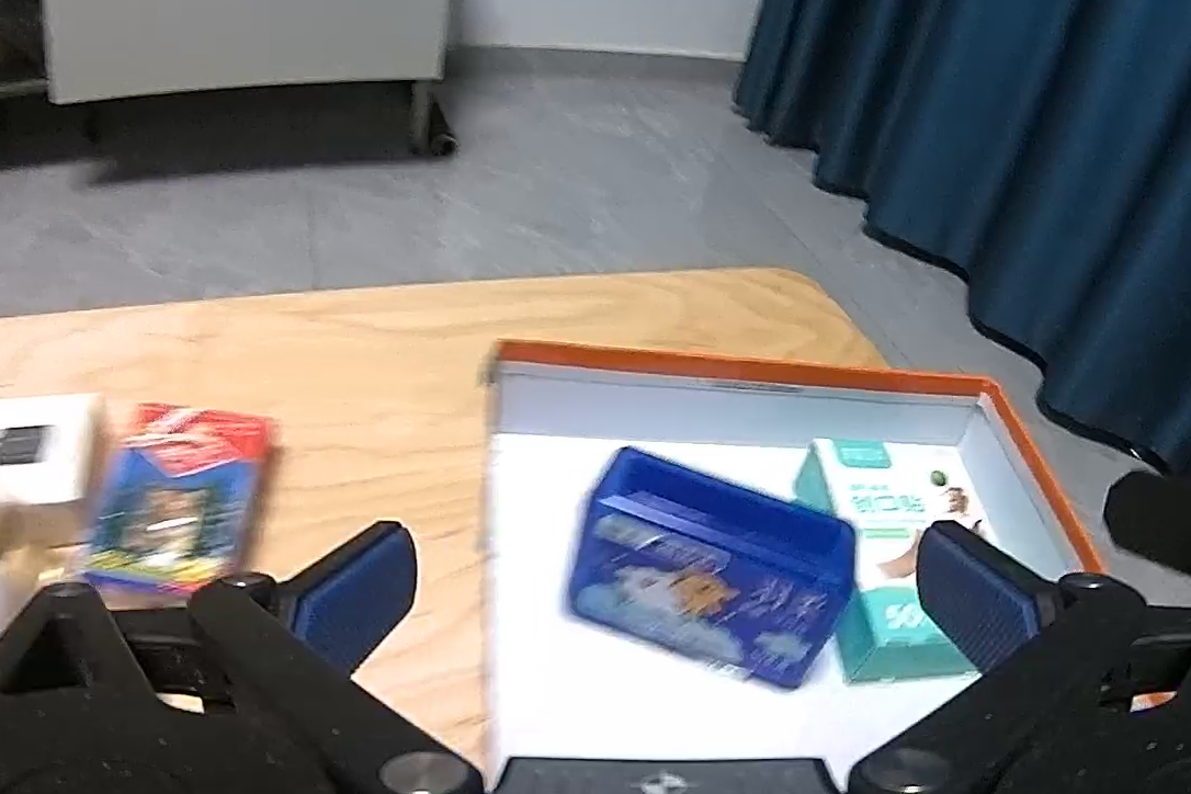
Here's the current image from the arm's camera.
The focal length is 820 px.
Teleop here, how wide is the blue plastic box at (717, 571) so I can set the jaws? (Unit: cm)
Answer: about 8.2 centimetres
